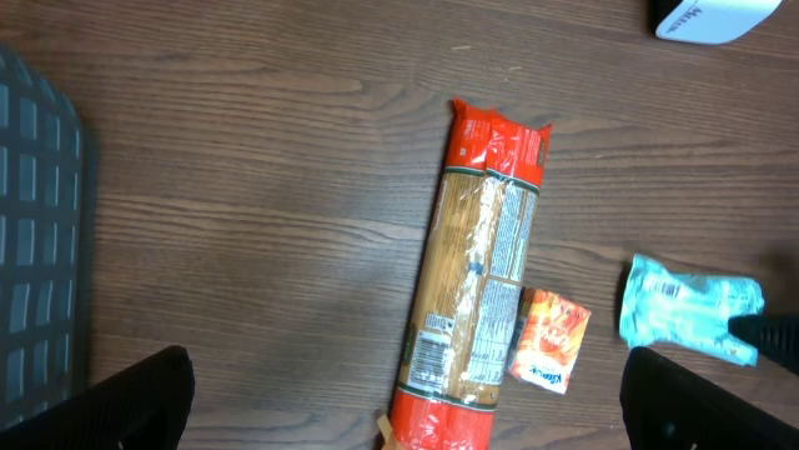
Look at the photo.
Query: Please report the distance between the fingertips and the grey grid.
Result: about 28.1 centimetres
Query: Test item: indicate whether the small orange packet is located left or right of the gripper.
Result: right
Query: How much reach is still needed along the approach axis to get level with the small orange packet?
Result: about 19.5 centimetres
